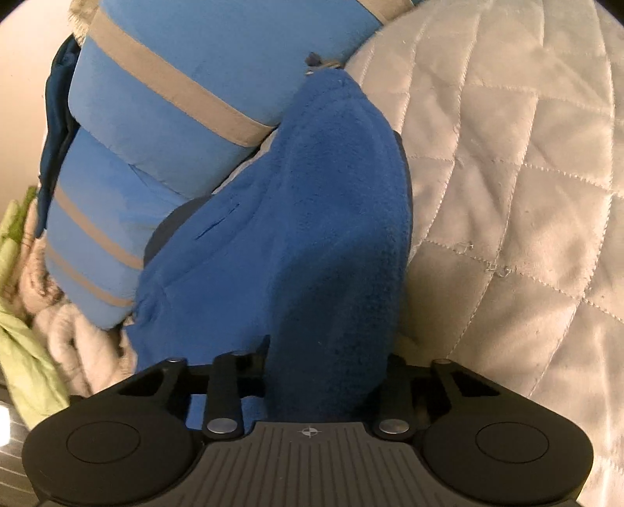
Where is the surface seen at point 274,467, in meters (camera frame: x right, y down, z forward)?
(-0.007, 0.036, 0.045)

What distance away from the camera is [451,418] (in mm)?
56

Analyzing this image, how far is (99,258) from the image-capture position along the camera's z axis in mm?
503

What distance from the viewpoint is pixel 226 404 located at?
6.5 cm

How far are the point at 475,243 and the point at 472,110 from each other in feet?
0.242

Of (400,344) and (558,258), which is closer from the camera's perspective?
(558,258)

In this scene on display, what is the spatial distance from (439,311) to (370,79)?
0.567ft

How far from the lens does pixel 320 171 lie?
10.3 centimetres

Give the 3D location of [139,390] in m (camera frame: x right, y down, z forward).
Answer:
(-0.051, 0.036, 0.071)

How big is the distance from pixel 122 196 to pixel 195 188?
0.141m

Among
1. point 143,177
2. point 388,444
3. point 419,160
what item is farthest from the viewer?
point 143,177

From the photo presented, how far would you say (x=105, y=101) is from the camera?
26.7 centimetres

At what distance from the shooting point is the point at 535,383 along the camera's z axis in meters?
0.077

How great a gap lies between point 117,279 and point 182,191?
312 millimetres

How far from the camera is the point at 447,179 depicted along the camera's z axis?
13.5 centimetres

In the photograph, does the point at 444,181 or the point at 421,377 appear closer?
the point at 421,377

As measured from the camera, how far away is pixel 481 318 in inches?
4.12

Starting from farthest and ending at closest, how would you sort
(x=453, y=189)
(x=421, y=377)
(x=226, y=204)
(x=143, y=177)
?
(x=143, y=177), (x=226, y=204), (x=453, y=189), (x=421, y=377)

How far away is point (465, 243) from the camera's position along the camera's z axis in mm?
120

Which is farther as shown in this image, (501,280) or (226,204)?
(226,204)

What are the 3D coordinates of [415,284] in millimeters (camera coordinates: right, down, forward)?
(51, 7, 139)

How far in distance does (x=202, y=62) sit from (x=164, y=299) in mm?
252

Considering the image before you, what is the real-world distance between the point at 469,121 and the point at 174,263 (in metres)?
0.258
